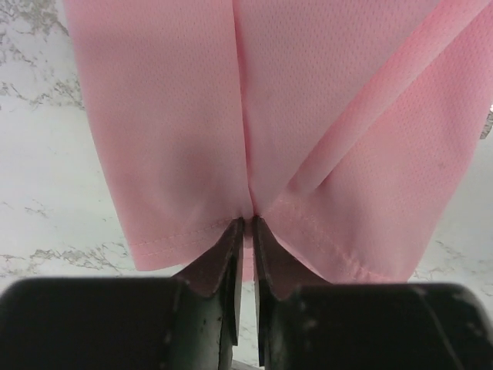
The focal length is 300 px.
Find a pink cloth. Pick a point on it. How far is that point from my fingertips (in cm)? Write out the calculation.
Where the fingertips would meet: at (247, 224), depth ~ 14.9 cm
Pink cloth: at (324, 117), depth ~ 10.5 cm
Forward = object depth - fingertip depth = 10.5 - 14.9 = -4.4 cm
Right of the fingertips ~ 2.7 cm
Down from the fingertips ~ -4.2 cm
Distance = sqrt(forward**2 + right**2 + down**2) = sqrt((-4.4)**2 + 2.7**2 + (-4.2)**2) = 6.7 cm
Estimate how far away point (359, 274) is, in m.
0.130
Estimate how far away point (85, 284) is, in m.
0.034
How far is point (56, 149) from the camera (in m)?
0.179
